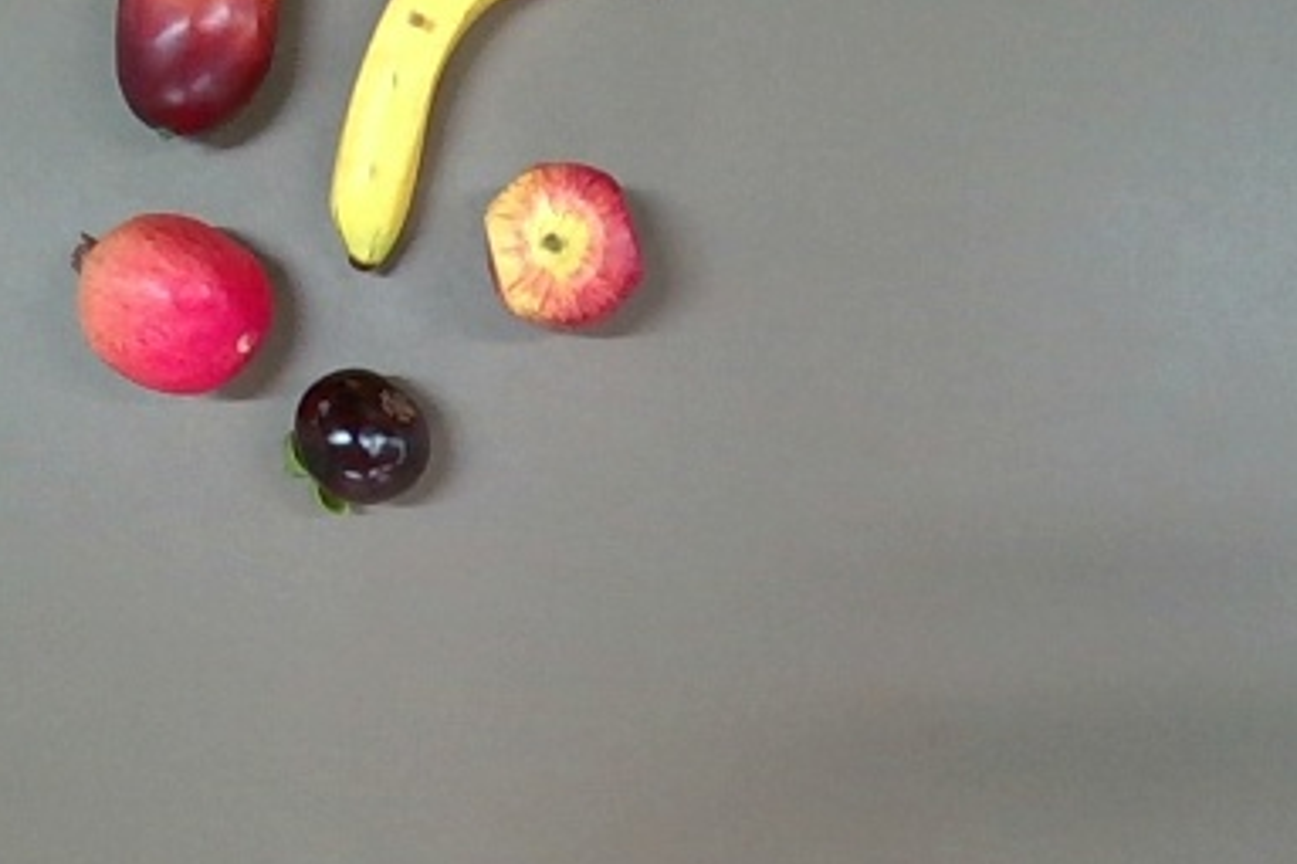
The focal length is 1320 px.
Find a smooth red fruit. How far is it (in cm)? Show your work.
Pixel: (171, 293)
Endpoints: (79, 303), (272, 303)
Span in pixels = 272 - 79 = 193 px
Physical span ≈ 7.9 cm
Distance from the camera = focal length · physical span / span in pixels = 1320 · 7.9 / 193 = 54.0 cm
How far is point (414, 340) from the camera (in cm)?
61.5
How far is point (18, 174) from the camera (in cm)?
60.7
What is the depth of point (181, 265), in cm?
54.8
